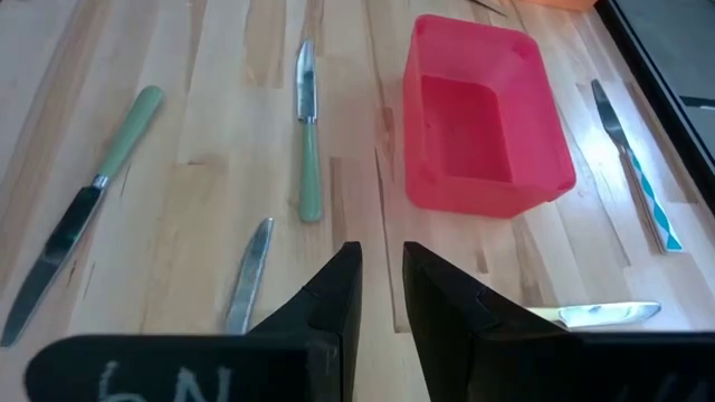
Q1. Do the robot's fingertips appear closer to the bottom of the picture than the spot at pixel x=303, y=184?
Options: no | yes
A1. yes

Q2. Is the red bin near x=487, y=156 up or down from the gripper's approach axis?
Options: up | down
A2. down

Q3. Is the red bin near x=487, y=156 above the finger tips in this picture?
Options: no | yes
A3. yes

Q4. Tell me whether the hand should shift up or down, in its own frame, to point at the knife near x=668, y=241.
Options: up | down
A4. down

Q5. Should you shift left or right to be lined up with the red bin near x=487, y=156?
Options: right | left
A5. right

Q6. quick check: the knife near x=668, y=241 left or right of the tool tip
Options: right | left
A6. right

